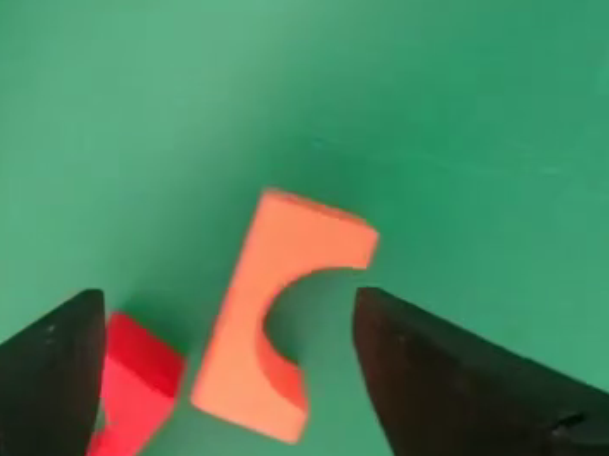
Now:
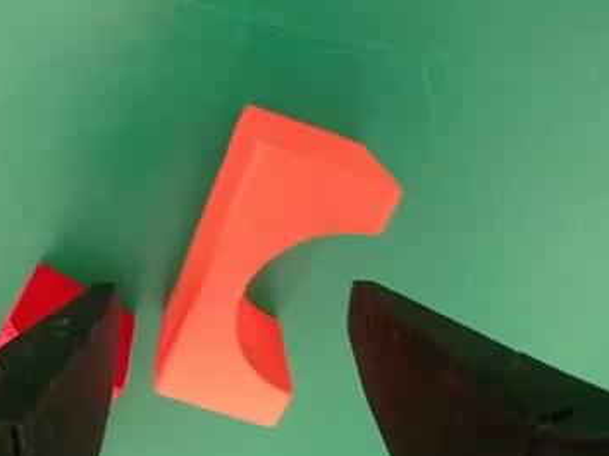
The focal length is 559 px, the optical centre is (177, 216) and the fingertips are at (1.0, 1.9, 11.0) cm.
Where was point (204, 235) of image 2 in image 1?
[233, 282]
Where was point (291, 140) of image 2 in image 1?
[295, 203]
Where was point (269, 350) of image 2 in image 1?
[285, 374]
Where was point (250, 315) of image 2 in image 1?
[268, 344]
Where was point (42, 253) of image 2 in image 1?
[118, 303]
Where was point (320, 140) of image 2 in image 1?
[322, 207]
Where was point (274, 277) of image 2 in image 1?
[295, 328]
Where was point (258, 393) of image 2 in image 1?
[277, 409]
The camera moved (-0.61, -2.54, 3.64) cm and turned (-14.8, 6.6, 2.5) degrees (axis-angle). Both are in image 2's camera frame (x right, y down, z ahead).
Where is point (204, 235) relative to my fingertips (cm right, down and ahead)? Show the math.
Same point in image 1: (233, 282)
Lens distortion: small
Corrected for the turn = (233, 282) rotated by (14.8, -6.6, -2.5) degrees = (168, 136)
Disparity in y = 136 - 235 = -99 px
Pixels from centre = 136 - 216 = -80 px
Depth = (focal length * move down - pixels from centre * move ahead) / disparity = (559 * (-2.54) - (-80) * 3.64) / (-99) = (-1419.86 - (-291.2)) / (-99) = -1128.66 / (-99) = 11.4 cm
Right of the camera = (x - centre x) * depth / focal length = (204 - 177) * 11.4 / 559 = 0.6 cm
Down from the camera = (y - centre y) * depth / focal length = (235 - 216) * 11.4 / 559 = 0.4 cm
From the fingertips = (right, down, depth) - fingertips = (0.6, 0.4, 11.4) - (1.0, 1.9, 11.0) = (-0.4, -1.5, 0.4) cm
Between the fingers? maybe
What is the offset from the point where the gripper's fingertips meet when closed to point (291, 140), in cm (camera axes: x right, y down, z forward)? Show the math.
Same point in image 1: (295, 203)
Lens distortion: small
Corrected for the turn = (295, 203) rotated by (14.8, -6.6, -2.5) degrees = (228, 52)
Disparity in y = 52 - 140 = -88 px
Pixels from centre = 52 - 216 = -164 px
Depth = (focal length * move down - pixels from centre * move ahead) / disparity = (559 * (-2.54) - (-164) * 3.64) / (-88) = (-1419.86 - (-596.96)) / (-88) = -822.9 / (-88) = 9.4 cm
Right of the camera = (x - centre x) * depth / focal length = (291 - 177) * 9.4 / 559 = 1.9 cm
Down from the camera = (y - centre y) * depth / focal length = (140 - 216) * 9.4 / 559 = -1.3 cm
From the fingertips = (right, down, depth) - fingertips = (1.9, -1.3, 9.4) - (1.0, 1.9, 11.0) = (0.9, -3.2, -1.6) cm
Between the fingers? no
